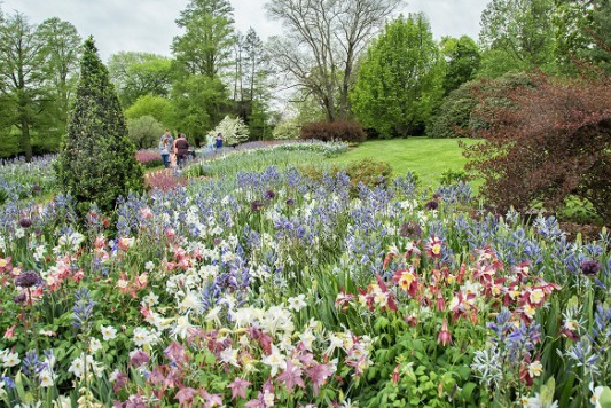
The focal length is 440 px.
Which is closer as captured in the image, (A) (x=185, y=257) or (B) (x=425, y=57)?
(A) (x=185, y=257)

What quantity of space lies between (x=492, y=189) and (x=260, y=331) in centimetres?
385

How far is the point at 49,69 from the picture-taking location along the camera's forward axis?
2604cm

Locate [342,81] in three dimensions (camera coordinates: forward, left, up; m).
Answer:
(34.67, -2.94, 9.75)

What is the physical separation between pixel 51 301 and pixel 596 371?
359cm

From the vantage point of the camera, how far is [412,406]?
2.09 metres

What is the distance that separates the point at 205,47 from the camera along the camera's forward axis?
3662 cm

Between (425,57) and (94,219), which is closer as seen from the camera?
(94,219)

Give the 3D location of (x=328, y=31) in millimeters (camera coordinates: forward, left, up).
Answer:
(32763, -1745, 13035)

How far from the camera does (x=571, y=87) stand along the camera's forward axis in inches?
182

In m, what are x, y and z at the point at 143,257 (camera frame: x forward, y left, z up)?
(4.32, 1.56, -0.51)

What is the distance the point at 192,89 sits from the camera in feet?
116

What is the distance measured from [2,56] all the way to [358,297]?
28.0 m

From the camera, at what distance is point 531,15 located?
88.4ft

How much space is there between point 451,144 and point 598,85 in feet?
42.7

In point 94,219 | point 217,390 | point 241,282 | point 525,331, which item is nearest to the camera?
point 525,331

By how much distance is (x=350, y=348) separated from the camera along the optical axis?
2064 millimetres

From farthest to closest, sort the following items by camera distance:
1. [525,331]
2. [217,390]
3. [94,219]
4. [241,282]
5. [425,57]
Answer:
[425,57] → [94,219] → [241,282] → [217,390] → [525,331]

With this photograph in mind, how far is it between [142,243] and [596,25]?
1635cm

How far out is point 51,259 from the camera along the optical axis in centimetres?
451

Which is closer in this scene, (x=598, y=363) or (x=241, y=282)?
(x=598, y=363)

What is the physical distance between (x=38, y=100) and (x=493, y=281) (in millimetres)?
29439

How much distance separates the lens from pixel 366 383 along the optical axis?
227 centimetres
